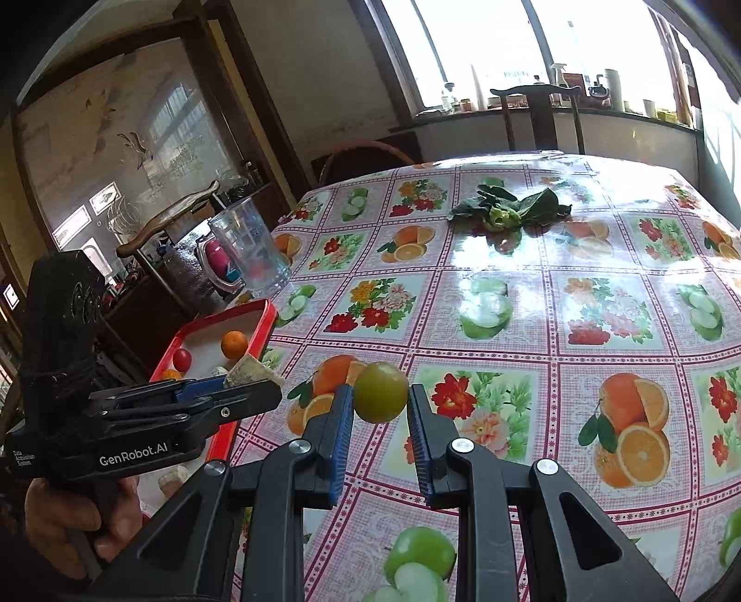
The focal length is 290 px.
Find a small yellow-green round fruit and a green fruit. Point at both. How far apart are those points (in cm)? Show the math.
Small yellow-green round fruit: pixel (379, 391), depth ≈ 11.7 cm
Green fruit: pixel (425, 546), depth ≈ 12.8 cm
Gap in the image plane ≈ 10.9 cm
Depth gap = 12.8 − 11.7 = 1.1 cm
Distance = √(gap in the image plane² + depth gap²) = √(10.9² + 1.1²) = 11.0 cm
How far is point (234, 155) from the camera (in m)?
1.395
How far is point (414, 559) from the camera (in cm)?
12.4
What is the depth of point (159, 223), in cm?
63.9
